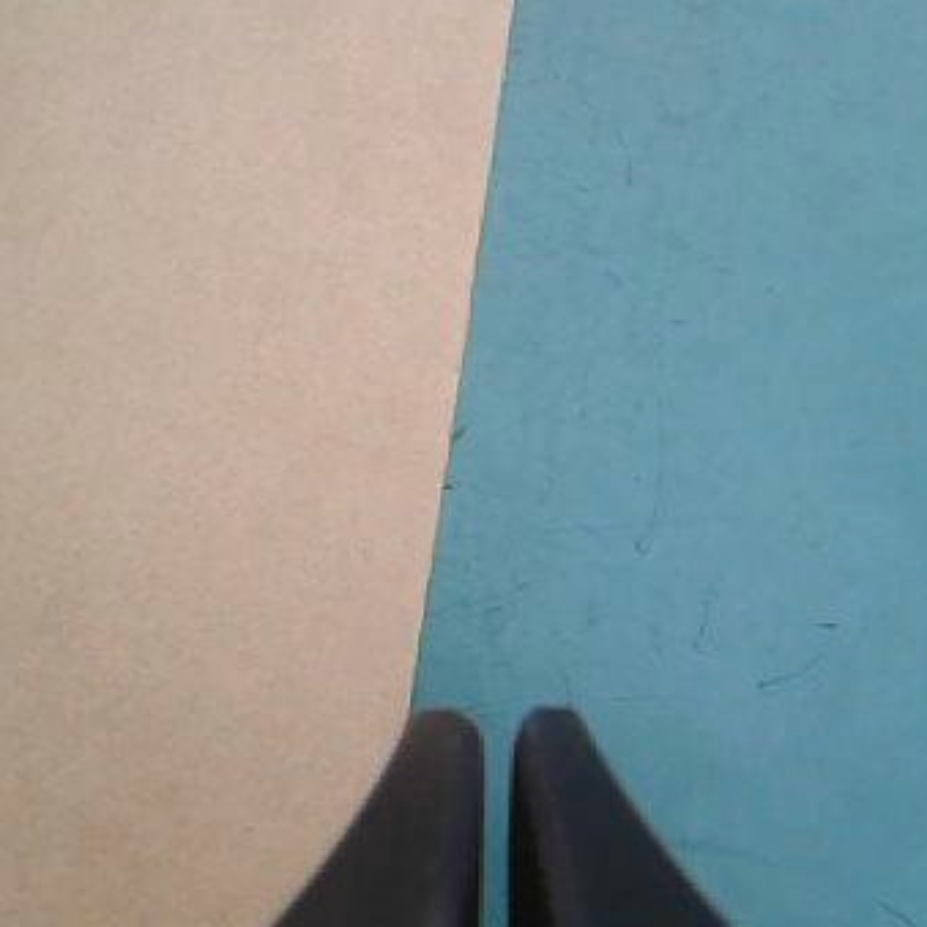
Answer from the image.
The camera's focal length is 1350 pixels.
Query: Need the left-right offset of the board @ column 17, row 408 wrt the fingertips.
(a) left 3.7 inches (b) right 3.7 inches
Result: a
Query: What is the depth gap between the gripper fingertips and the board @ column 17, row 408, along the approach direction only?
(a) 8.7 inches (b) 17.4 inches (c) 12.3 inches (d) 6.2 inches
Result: d
